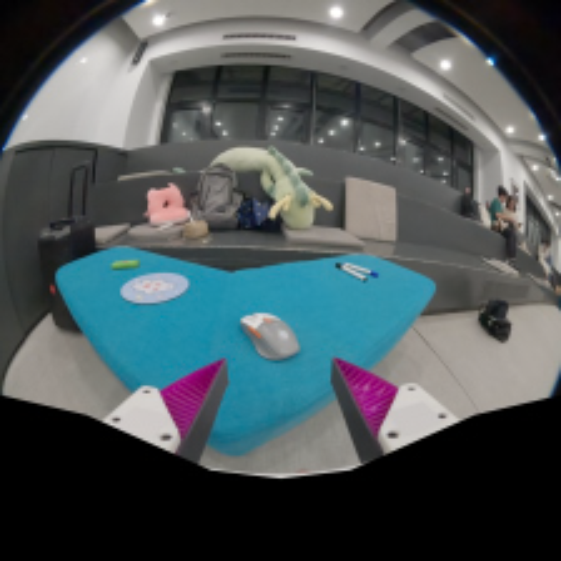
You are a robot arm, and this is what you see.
Q: Is the mouse at (269, 334)'s width bigger than 4 cm?
A: Yes
Q: Give the depth of the round pale disc at (154, 289) relative to the camera. Give it in cm.
A: 51.0 cm
Q: between the teal desk at (151, 339) and the pale green plush toy at (266, 184) which is further from camera
A: The pale green plush toy
Q: What distance separates the mouse at (269, 334) from the camera? Give it in cm.
A: 34.0 cm
